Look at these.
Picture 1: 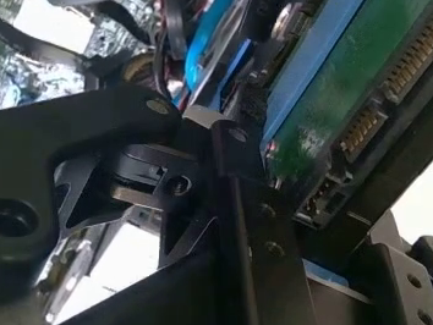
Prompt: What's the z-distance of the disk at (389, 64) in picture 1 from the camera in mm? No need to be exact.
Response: Its depth is about 92 millimeters.

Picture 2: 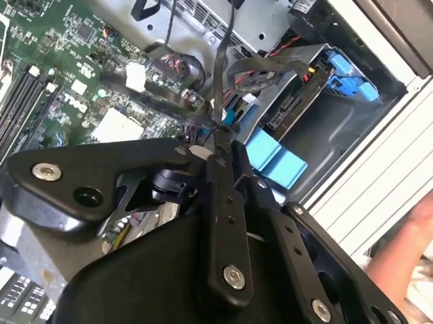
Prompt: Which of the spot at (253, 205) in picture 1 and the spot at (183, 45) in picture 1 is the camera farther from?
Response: The spot at (183, 45) in picture 1.

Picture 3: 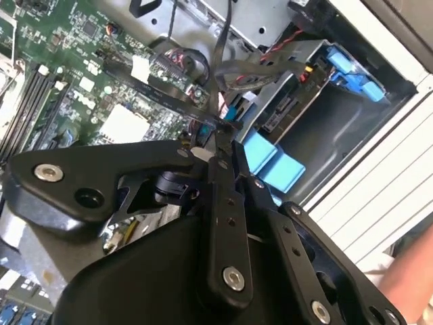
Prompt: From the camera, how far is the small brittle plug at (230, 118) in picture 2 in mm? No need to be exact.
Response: Roughly 252 millimeters from the viewpoint.

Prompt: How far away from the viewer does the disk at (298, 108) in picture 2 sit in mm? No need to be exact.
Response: Looks like 196 millimeters.

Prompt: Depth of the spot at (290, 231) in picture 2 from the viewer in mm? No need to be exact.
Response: That's 92 millimeters.

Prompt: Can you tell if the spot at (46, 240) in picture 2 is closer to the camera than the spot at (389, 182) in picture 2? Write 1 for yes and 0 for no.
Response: 1

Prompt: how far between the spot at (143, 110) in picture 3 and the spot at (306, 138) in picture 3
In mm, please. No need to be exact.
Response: Somewhere around 186 millimeters.

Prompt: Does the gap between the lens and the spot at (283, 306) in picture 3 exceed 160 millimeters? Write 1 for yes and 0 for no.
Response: 0

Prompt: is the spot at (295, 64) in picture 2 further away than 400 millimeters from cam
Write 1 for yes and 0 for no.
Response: 0

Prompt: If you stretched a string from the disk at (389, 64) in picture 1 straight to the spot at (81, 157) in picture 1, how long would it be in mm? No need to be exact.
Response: 63 millimeters or so.

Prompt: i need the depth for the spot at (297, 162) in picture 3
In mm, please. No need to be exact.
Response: Somewhere near 199 millimeters.

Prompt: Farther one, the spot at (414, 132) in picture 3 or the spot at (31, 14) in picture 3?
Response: the spot at (414, 132) in picture 3

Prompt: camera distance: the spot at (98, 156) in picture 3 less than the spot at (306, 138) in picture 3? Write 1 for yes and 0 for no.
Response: 1

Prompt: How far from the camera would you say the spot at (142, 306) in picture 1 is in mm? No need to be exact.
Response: Maybe 72 millimeters.

